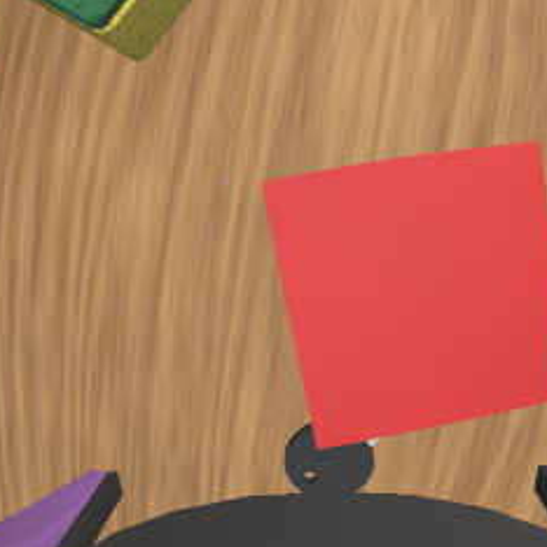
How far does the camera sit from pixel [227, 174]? I'd say 12.9 centimetres.
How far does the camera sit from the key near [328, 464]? I'd say 13.4 centimetres.
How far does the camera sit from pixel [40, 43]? I'd say 12.7 centimetres.
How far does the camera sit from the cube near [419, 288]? I'd say 8.2 centimetres.
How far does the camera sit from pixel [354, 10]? I'd say 12.1 centimetres.
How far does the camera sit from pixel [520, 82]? I'd say 12.0 centimetres.
